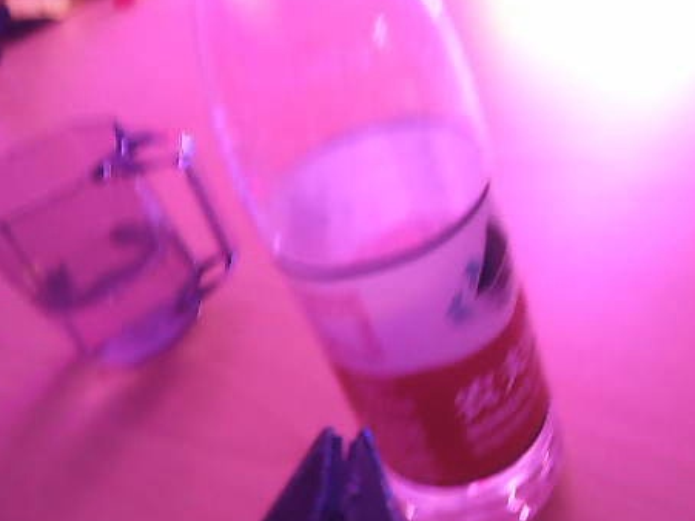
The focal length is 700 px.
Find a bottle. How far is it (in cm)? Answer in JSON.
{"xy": [375, 205], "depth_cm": 15.1}
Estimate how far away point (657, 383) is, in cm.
26.5
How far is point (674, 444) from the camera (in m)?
0.24
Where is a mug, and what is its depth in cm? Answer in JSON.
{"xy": [90, 235], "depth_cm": 31.4}
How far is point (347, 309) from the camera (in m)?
0.17
